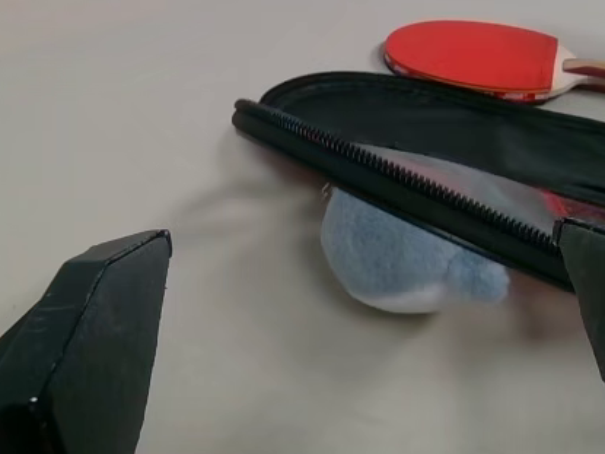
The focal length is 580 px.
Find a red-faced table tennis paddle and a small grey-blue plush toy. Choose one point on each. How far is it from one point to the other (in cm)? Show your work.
Red-faced table tennis paddle: pixel (516, 64), depth ≈ 45.2 cm
Small grey-blue plush toy: pixel (400, 269), depth ≈ 20.2 cm
Offset in the image plane ≈ 18.0 cm
Depth offset = 45.2 - 20.2 = 25.0 cm
Total distance = √(offset in the image plane² + depth offset²) = √(18.0² + 25.0²) = 30.8 cm
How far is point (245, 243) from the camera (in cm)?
27.5
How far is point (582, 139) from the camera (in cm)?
36.8
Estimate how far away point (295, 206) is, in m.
0.30
